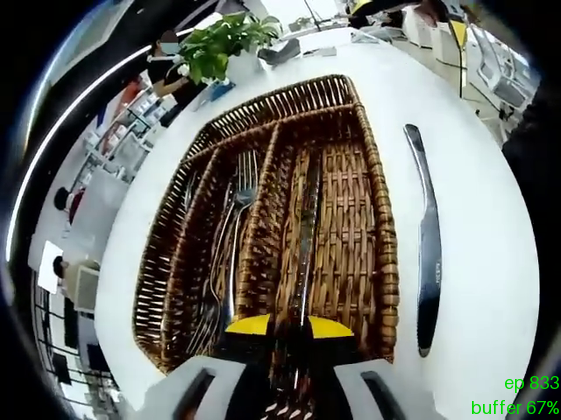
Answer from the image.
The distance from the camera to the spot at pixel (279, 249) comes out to 153 millimetres.
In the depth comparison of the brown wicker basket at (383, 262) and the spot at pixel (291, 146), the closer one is the brown wicker basket at (383, 262).
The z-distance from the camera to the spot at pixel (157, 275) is 187 millimetres.
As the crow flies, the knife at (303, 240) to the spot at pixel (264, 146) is 118 millimetres.
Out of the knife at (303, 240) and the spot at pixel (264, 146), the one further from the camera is the spot at pixel (264, 146).
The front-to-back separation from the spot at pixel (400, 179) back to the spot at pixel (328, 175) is 26 millimetres.
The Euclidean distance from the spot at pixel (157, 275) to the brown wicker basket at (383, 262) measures 247 millimetres.
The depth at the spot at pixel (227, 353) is 63 millimetres.
